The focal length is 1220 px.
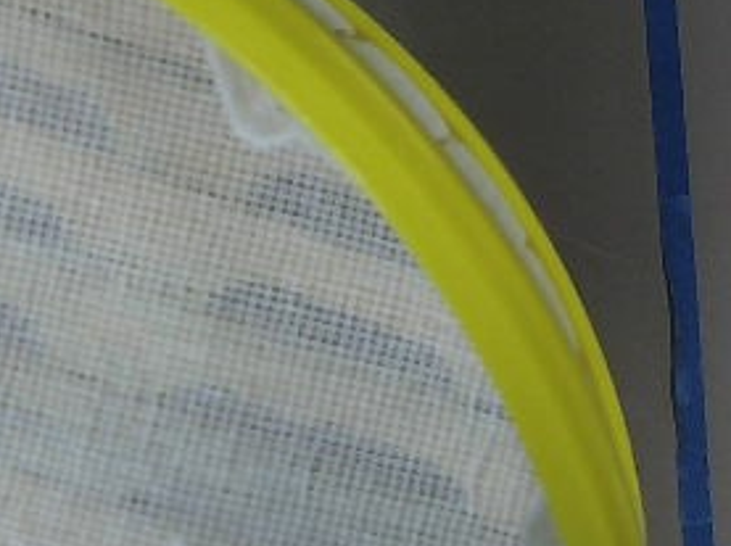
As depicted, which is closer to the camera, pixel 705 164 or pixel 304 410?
pixel 304 410

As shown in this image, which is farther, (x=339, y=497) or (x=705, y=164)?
(x=705, y=164)

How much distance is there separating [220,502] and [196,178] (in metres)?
0.04

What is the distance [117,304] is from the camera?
16.1 cm

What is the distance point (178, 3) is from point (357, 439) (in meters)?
0.06

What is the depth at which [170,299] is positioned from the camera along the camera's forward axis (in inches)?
6.25

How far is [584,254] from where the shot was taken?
368 mm

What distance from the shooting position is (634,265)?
36.8 centimetres

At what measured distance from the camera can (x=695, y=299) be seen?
0.37 meters

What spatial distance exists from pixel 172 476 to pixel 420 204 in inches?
2.45

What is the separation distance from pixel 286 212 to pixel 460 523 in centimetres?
4.4

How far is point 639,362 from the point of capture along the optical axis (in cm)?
37.1

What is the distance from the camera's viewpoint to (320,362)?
154mm

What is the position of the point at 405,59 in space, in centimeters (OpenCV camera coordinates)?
(0.4, -2.4, 13.8)

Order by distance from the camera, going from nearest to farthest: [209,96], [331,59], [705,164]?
[331,59] < [209,96] < [705,164]

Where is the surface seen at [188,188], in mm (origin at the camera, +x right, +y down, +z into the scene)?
(-22, -11, 155)

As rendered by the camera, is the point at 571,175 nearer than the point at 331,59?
No

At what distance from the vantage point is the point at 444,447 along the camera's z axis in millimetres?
151

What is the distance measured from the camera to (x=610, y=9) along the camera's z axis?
1.178 ft

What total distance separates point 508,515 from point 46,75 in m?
0.08

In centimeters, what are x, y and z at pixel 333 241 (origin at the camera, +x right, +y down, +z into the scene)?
(-0.4, -0.4, 15.1)

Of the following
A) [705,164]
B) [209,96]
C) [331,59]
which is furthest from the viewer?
[705,164]
